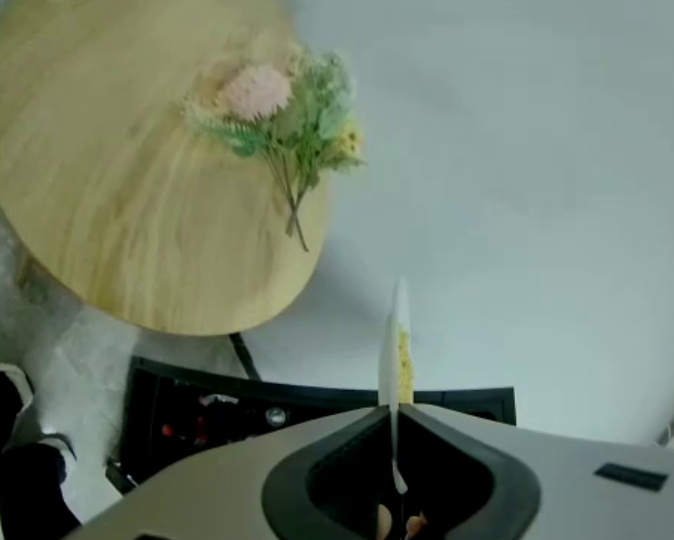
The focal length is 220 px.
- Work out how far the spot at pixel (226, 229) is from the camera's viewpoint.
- 10.3 in
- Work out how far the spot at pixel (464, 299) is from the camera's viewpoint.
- 24.7 in
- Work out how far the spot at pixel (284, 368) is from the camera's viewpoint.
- 37.1 in
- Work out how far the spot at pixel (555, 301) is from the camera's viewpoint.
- 20.1 in
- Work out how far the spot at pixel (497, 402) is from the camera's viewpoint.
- 9.6 in
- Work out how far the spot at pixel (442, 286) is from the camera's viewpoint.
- 25.4 in
